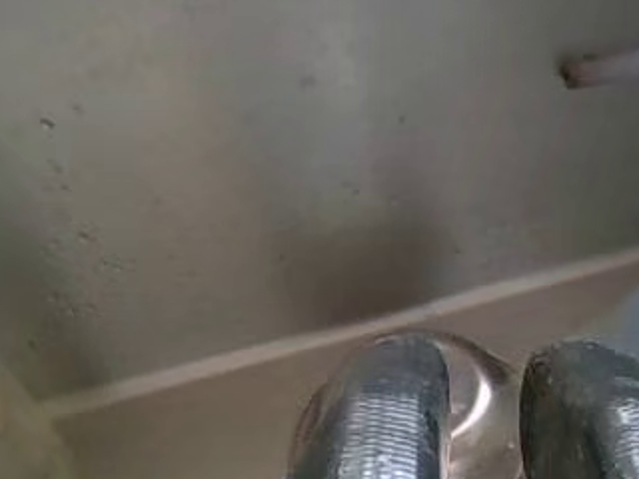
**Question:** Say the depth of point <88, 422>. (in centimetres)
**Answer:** It's about 40.9 cm away.

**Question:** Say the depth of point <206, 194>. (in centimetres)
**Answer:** It's about 35.8 cm away.

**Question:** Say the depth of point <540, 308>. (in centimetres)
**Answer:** It's about 40.6 cm away.

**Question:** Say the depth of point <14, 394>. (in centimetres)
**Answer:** It's about 34.4 cm away.

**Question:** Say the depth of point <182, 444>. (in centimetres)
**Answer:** It's about 38.8 cm away.

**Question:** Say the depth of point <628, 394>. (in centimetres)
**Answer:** It's about 7.1 cm away.

